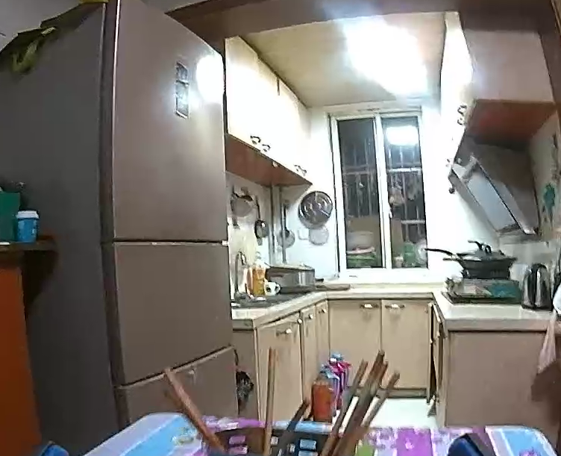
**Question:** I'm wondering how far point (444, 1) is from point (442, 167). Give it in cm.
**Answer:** 211.1 cm

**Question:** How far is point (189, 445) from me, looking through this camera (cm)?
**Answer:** 70.1 cm

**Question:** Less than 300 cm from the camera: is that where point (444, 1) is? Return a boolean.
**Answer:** true

